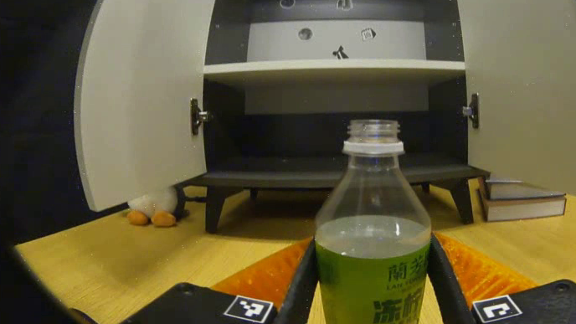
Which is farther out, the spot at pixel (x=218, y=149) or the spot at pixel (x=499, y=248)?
spot at pixel (x=218, y=149)

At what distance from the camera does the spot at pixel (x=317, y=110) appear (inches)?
24.9

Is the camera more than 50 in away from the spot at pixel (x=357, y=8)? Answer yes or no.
no

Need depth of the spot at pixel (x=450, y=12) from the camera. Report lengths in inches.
14.5

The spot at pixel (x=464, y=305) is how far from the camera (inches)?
2.7

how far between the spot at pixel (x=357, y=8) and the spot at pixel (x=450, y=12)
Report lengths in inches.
11.0

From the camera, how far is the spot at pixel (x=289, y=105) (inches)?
25.1

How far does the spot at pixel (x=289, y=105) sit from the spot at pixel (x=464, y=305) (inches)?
24.1

